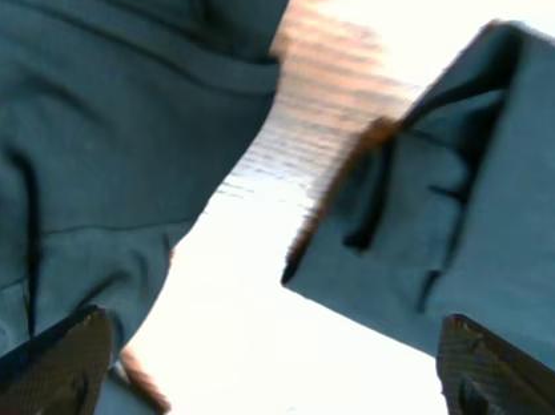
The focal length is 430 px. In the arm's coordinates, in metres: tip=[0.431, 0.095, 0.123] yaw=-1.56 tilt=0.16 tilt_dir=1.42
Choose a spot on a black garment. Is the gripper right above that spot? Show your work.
Black garment: at (513, 220)
Going straight down, the gripper lands at: (317, 137)
Offset right in the image ≈ 0.086 m
Offset up in the image ≈ -0.020 m
Image right, in the arm's axes = (cos(yaw), sin(yaw)) = (cos(-1.56), sin(-1.56)) = (0.011, -1.000)
Image up, in the arm's axes = (-sin(yaw), cos(yaw)) = (1.000, 0.011)
Move = offset right · image right + offset up · image up = 0.086 · (0.011, -1.000) + (-0.020) · (1.000, 0.011) = (-0.019, -0.086) m
Target = tip + move = (0.431, 0.095) + (-0.019, -0.086) = (0.412, 0.009) m
Distance to move = √((-0.019)² + (-0.086)²) = 0.088 m
Lined up (within 0.02 m)? 0.088 ≥ 0.02, so no
